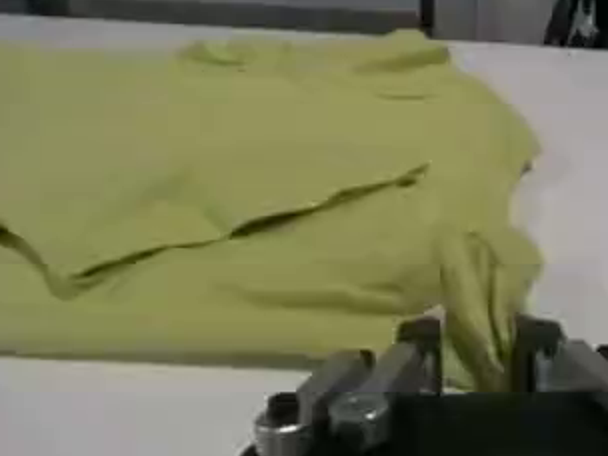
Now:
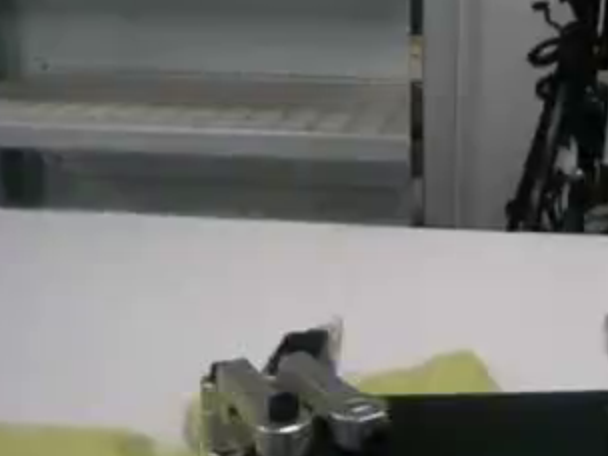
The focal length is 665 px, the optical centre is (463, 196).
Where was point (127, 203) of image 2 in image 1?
hidden
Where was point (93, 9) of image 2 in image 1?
out of view
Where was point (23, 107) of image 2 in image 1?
out of view
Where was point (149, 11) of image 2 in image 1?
out of view
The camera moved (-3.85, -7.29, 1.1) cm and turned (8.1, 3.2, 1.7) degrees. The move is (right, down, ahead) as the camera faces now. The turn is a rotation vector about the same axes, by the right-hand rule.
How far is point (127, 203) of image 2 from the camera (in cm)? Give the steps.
Same point in image 1: hidden, so can't triangulate
Depth ≈ 140.0 cm
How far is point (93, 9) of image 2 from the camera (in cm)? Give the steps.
Same point in image 1: out of view, so can't triangulate
Depth ≈ 131.1 cm
